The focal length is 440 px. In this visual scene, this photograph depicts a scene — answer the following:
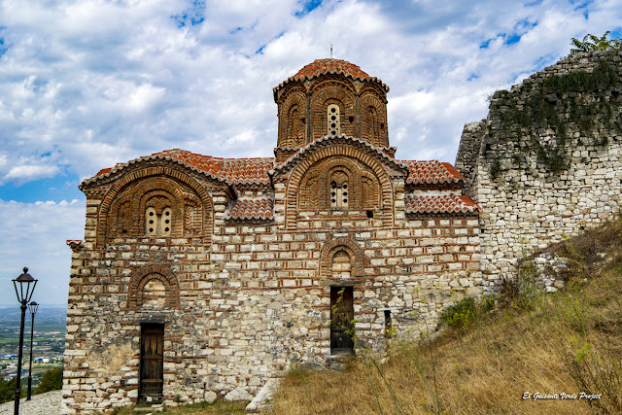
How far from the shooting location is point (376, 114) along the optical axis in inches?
542

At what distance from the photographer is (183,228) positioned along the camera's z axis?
11.3 metres

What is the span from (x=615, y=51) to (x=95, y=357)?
52.4 ft

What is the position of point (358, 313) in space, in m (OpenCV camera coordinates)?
(1.15, 2.59, 10.80)

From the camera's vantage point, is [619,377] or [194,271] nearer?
[619,377]

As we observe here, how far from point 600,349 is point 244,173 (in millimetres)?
9592

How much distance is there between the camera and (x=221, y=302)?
10.9 meters

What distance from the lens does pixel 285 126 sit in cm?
1394

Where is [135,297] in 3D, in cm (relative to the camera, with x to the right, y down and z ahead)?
(-430, 222, 1084)

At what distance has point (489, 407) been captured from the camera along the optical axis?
509cm

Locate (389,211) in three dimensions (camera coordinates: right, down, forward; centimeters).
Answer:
(200, 10, 1128)

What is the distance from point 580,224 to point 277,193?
8078 mm

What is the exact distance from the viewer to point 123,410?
403 inches

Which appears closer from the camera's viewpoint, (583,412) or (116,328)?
(583,412)

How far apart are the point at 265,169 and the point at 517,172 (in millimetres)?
7068

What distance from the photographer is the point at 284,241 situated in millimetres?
11164

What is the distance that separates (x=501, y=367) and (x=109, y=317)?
884cm

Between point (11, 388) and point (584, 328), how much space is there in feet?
74.6

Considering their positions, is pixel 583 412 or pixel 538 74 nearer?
pixel 583 412

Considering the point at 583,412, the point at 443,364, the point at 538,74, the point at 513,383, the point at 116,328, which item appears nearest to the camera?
the point at 583,412

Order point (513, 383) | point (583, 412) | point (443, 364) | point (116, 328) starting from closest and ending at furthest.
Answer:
1. point (583, 412)
2. point (513, 383)
3. point (443, 364)
4. point (116, 328)

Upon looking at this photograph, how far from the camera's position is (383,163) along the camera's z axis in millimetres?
11539

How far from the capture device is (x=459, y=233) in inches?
440
